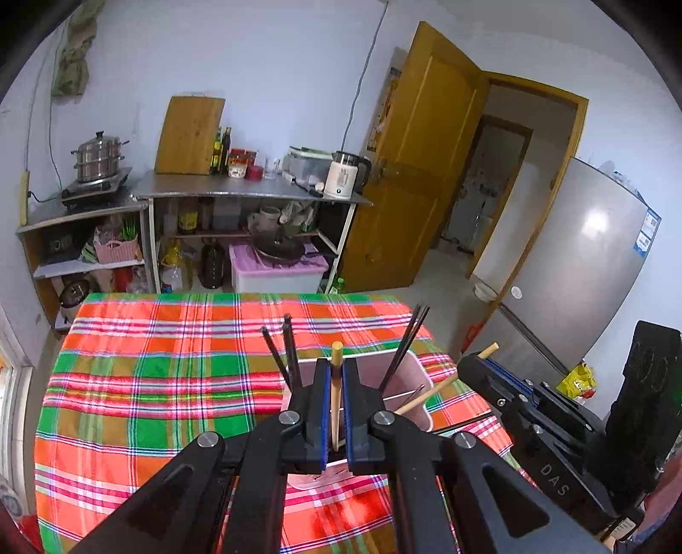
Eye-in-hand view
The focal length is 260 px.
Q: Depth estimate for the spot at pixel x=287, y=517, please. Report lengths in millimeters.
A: 214 mm
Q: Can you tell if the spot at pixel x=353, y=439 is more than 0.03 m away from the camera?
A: yes
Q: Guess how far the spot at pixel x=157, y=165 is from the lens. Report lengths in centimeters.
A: 102.1 cm
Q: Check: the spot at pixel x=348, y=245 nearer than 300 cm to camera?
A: yes
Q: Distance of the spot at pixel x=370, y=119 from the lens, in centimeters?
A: 146.8 cm
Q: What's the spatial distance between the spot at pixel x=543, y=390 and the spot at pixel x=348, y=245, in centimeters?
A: 153.0 cm
